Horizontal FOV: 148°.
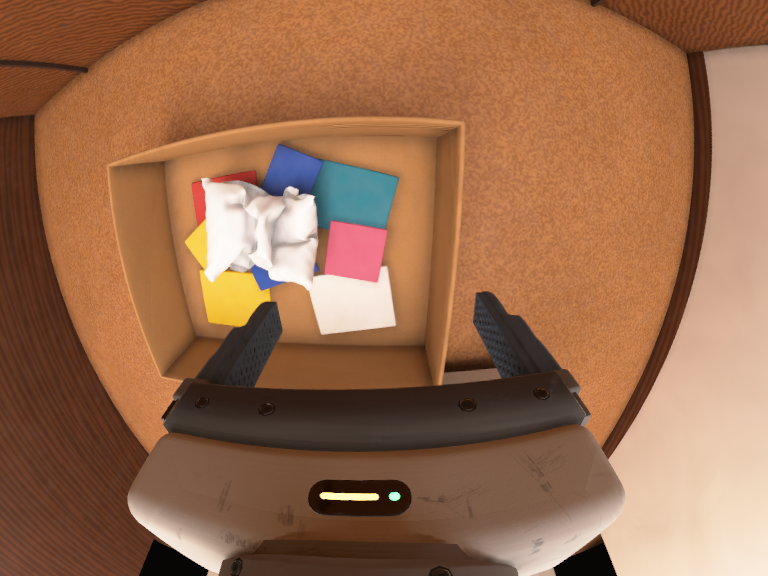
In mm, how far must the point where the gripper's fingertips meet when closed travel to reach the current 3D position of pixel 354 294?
448

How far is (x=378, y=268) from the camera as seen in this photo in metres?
0.579

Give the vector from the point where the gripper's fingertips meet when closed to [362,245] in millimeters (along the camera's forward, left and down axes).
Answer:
(398, 36, -95)

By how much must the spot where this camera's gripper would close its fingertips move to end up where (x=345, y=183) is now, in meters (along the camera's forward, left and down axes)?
(0.357, 0.066, -0.206)

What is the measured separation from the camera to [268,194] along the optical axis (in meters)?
0.501

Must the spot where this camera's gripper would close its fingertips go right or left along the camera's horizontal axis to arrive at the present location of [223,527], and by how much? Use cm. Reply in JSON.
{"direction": "left", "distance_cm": 2.5}

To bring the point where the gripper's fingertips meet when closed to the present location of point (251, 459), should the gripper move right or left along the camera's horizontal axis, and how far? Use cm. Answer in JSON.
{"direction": "left", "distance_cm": 2.4}

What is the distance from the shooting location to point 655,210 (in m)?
0.532

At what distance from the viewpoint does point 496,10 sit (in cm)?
38.0

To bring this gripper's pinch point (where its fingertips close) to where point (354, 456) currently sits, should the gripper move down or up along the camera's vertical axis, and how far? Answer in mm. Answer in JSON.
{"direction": "down", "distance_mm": 21}

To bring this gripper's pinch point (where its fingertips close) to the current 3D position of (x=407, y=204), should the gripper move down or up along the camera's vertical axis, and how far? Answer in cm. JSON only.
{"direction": "up", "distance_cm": 17.1}

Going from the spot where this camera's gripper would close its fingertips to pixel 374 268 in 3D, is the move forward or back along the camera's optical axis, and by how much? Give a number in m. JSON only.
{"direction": "forward", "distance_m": 0.416}

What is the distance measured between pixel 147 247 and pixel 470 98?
2.318 feet

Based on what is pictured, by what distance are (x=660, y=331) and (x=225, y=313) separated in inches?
51.05

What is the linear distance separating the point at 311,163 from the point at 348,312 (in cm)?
31.1

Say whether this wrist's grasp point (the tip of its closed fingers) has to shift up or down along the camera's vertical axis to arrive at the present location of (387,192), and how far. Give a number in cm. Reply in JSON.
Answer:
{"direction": "up", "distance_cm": 18.9}

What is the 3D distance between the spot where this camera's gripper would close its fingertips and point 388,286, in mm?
438

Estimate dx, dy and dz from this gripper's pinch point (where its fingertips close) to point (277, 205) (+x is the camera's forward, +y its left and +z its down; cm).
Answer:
(31.1, 17.8, -15.5)

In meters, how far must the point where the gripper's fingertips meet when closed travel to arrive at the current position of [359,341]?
0.513

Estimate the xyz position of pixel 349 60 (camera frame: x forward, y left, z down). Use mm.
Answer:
(438, 64, -423)
